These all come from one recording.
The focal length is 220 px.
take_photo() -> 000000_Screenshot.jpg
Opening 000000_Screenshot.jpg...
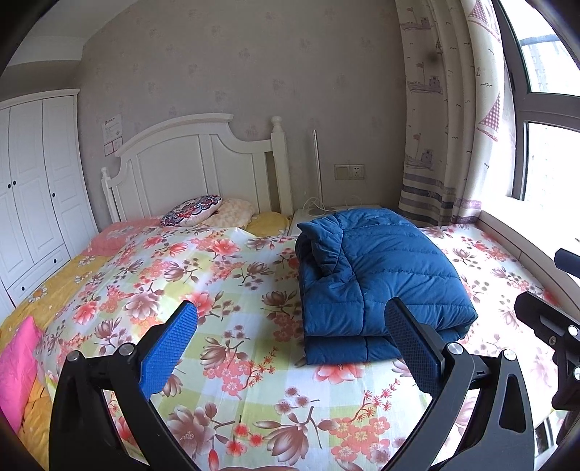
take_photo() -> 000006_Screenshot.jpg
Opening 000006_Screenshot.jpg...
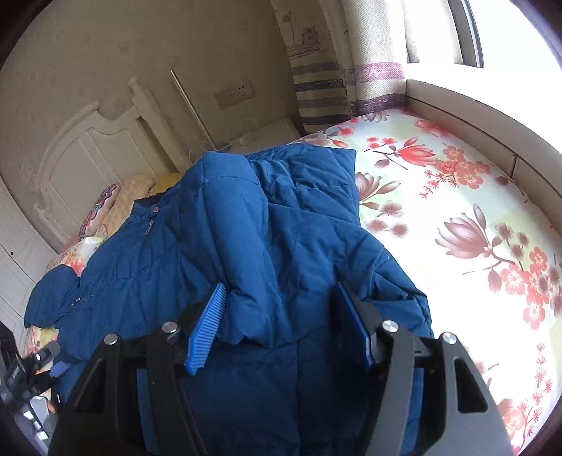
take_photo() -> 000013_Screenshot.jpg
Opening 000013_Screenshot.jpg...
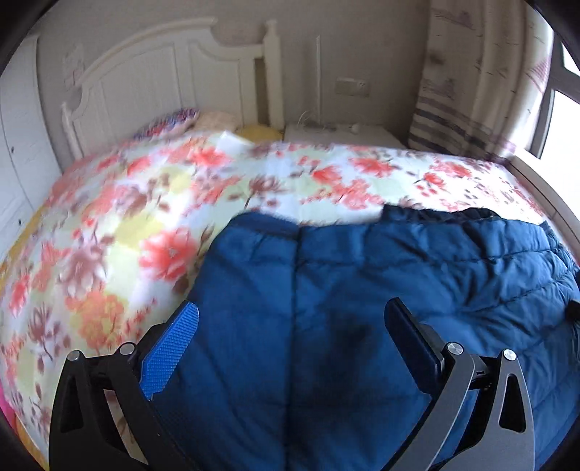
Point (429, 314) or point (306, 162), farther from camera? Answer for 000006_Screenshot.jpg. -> point (306, 162)
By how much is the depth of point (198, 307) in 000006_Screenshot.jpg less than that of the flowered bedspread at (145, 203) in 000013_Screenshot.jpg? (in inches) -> 6.5 inches
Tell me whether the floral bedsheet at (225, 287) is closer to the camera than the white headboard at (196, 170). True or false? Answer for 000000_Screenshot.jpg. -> true
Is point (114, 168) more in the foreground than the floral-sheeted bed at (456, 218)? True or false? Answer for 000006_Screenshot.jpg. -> false
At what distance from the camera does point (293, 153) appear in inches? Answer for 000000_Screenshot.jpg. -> 46.7 inches
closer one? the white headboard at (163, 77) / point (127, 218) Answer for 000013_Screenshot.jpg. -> point (127, 218)
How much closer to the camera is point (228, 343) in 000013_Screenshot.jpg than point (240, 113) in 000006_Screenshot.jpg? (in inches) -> 30.5 inches
